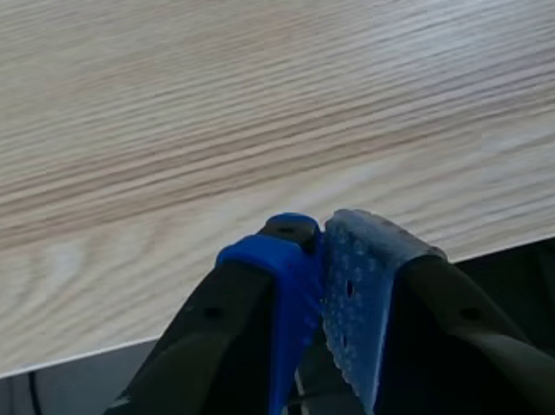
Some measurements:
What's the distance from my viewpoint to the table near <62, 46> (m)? 0.21
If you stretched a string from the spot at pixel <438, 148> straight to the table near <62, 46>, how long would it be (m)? 0.12
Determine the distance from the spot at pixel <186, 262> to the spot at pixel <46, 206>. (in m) 0.05
